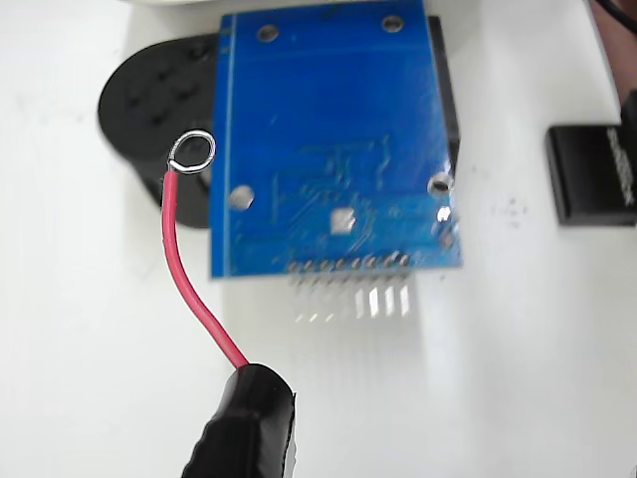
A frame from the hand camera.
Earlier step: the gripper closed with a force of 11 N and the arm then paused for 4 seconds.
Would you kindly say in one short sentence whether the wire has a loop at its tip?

Yes, the wire ends in a metal loop.

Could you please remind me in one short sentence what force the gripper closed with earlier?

The gripper closed with a force of 11 N.

I want to know how far the spot at pixel (375, 435) is from the camera. Round it.

29 centimetres

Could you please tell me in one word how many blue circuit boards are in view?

One

distance the spot at pixel (351, 407) and the spot at pixel (458, 433)
Round it.

5 centimetres

i need the depth for the black block at (592, 169)
Round it.

31 centimetres

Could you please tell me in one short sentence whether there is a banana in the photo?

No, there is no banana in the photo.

